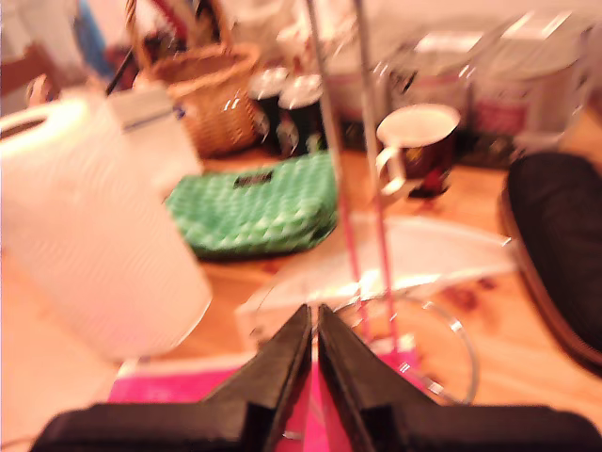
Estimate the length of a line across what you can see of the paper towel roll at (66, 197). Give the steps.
Real size ≈ 22.5 cm
Opposite edges: (18, 113), (156, 352)
Size in the image = √((156 - 18)² + (352 - 113)²) = 276 px
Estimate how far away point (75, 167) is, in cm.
29.0
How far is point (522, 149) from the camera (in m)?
0.461
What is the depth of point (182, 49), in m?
0.847
